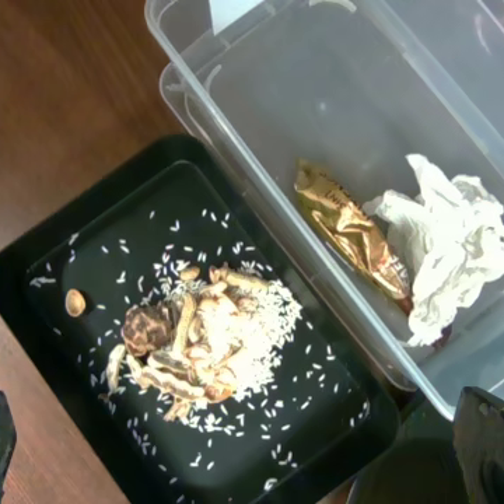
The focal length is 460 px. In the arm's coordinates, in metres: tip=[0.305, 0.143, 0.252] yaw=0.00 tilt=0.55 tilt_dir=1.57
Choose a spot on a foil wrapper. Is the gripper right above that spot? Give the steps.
Foil wrapper: pixel (338, 219)
Where the gripper would land: (235, 330)
Gap right in the image ≈ 0.074 m
Gap up in the image ≈ 0.083 m
Image right, in the arm's axes = (cos(yaw), sin(yaw)) = (cos(0.00), sin(0.00)) = (1.000, 0.000)
Image up, in the arm's axes = (-sin(yaw), cos(yaw)) = (0.000, 1.000)
Move = gap right × image right + gap up × image up = 0.074 × (1.000, 0.000) + 0.083 × (0.000, 1.000) = (0.074, 0.083) m
Goal = tip + move = (0.305, 0.143) + (0.074, 0.083) = (0.379, 0.226) m
Length of the move = √(0.074² + 0.083²) = 0.111 m
Lined up (within 0.02 m)? 0.111 ≥ 0.02, so no
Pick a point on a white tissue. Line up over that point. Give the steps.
White tissue: pixel (452, 242)
Where the gripper would land: (235, 330)
Gap right in the image ≈ 0.149 m
Gap up in the image ≈ 0.064 m
Image right, in the arm's axes = (cos(yaw), sin(yaw)) = (cos(0.00), sin(0.00)) = (1.000, 0.000)
Image up, in the arm's axes = (-sin(yaw), cos(yaw)) = (0.000, 1.000)
Move = gap right × image right + gap up × image up = 0.149 × (1.000, 0.000) + 0.064 × (0.000, 1.000) = (0.149, 0.064) m
Goal = tip + move = (0.305, 0.143) + (0.149, 0.064) = (0.454, 0.207) m
Length of the move = √(0.149² + 0.064²) = 0.162 m
Lined up before the move (within 0.02 m)? 0.162 ≥ 0.02, so no
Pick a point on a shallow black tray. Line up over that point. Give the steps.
Shallow black tray: pixel (170, 184)
Where the gripper would land: (235, 330)
Gap right in the image ≈ -0.054 m
Gap up in the image ≈ 0.114 m
Image right, in the arm's axes = (cos(yaw), sin(yaw)) = (cos(0.00), sin(0.00)) = (1.000, 0.000)
Image up, in the arm's axes = (-sin(yaw), cos(yaw)) = (0.000, 1.000)
Move = gap right × image right + gap up × image up = -0.054 × (1.000, 0.000) + 0.114 × (0.000, 1.000) = (-0.054, 0.114) m
Goal = tip + move = (0.305, 0.143) + (-0.054, 0.114) = (0.251, 0.257) m
Length of the move = √((-0.054)² + 0.114²) = 0.126 m
Lined up before the move (within 0.02 m)? 0.126 ≥ 0.02, so no
